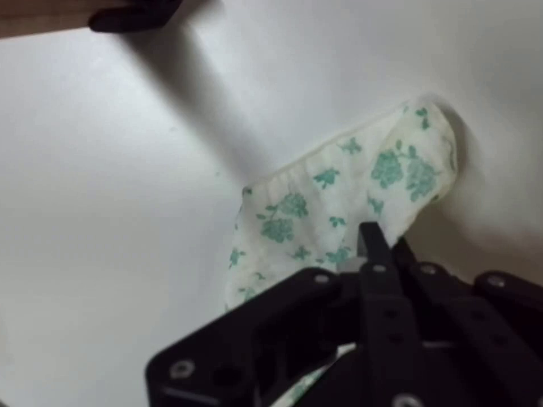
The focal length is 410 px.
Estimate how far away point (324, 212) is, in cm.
19.9
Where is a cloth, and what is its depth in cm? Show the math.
Location: (380, 171)
Edge pixels: (231, 253), (455, 148)
Size in the image = √((455 − 231)² + (253 − 148)²) = 247 px
Physical size ≈ 11.6 cm
Distance from the camera = focal length × physical size ÷ size in the image = 410 × 11.6 ÷ 247 = 19.3 cm
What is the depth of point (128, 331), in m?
0.243
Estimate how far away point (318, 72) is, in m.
0.191
